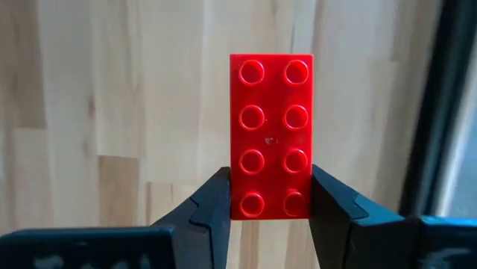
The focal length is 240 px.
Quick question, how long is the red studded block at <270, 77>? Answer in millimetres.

Roughly 60 millimetres.

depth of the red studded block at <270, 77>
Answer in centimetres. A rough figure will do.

Roughly 9 centimetres.

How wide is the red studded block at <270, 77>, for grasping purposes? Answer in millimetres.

Roughly 30 millimetres.

